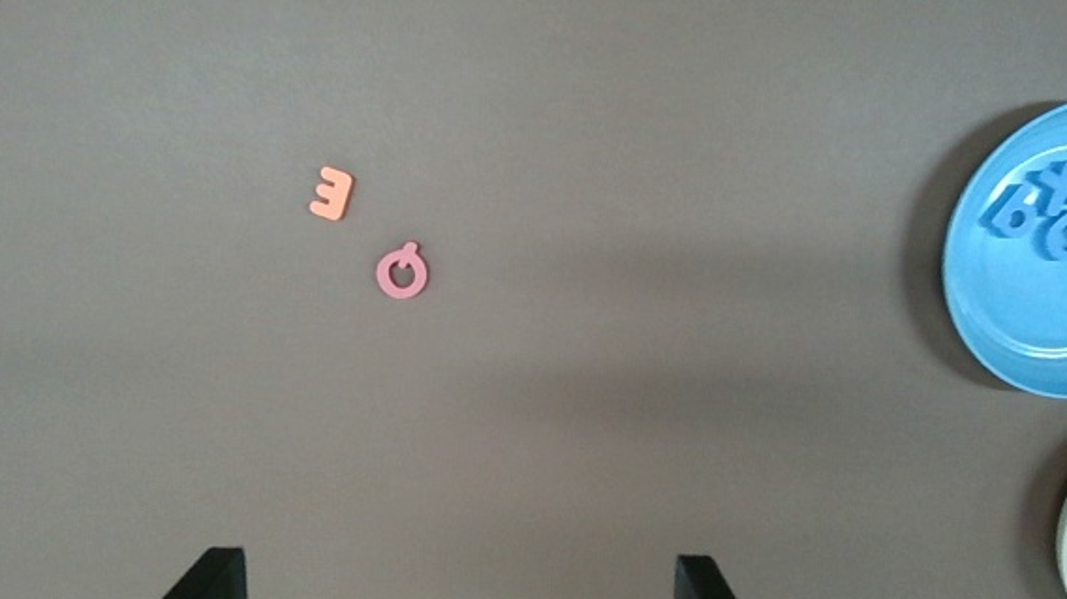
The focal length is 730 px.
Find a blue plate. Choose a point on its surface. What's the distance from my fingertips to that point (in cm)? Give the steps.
Where the fingertips would meet: pixel (461, 589), depth ≈ 16.4 cm
Blue plate: pixel (1024, 230), depth ≈ 47.9 cm
Ahead = object depth - fingertip depth = 47.9 - 16.4 = 31.5 cm
Right of the fingertips ≈ 35.4 cm
Down from the fingertips ≈ -11.8 cm
Total distance = sqrt(ahead^2 + right^2 + down^2) = sqrt(31.5^2 + 35.4^2 + (-11.8)^2) = 48.8 cm
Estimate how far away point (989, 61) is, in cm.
46.9
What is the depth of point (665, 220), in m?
0.486
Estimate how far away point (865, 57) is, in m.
0.468
